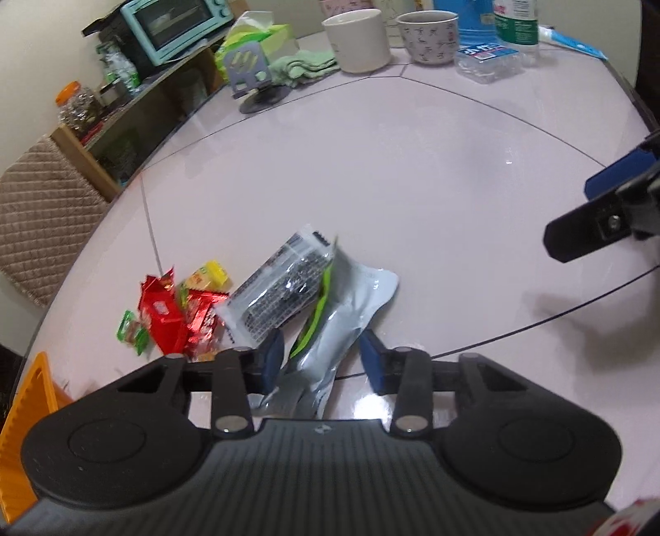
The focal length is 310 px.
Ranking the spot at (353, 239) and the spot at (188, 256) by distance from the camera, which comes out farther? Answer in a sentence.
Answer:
Checking the spot at (353, 239) against the spot at (188, 256), the farther from the camera turns out to be the spot at (188, 256).
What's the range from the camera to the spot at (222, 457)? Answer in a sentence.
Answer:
The camera sees the spot at (222, 457) at a depth of 1.9 inches.
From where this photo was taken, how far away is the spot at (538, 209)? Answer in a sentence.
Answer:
The depth of the spot at (538, 209) is 7.2 inches.
